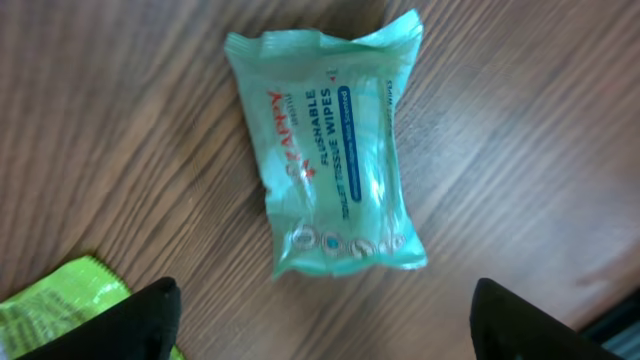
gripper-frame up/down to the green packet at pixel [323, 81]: up: 5.1 centimetres
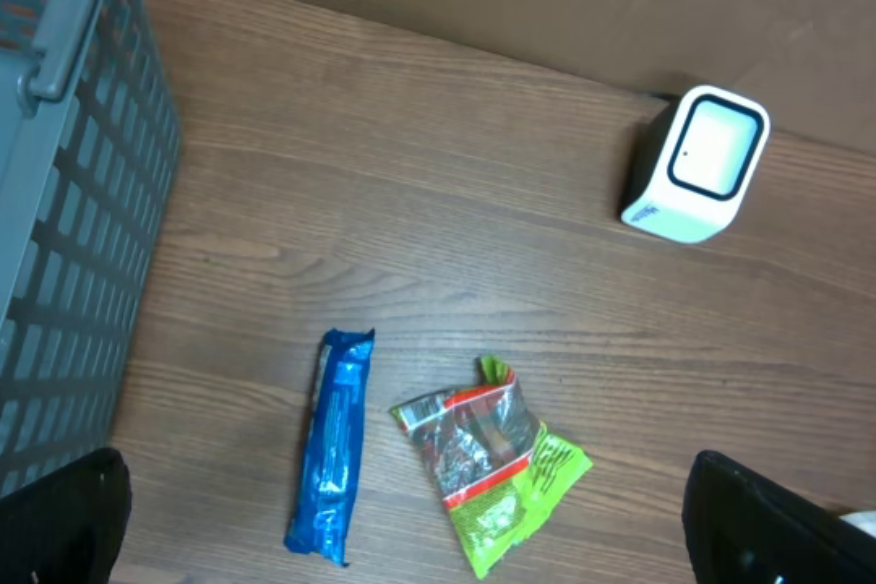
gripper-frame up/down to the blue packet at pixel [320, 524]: down: 27.4 centimetres
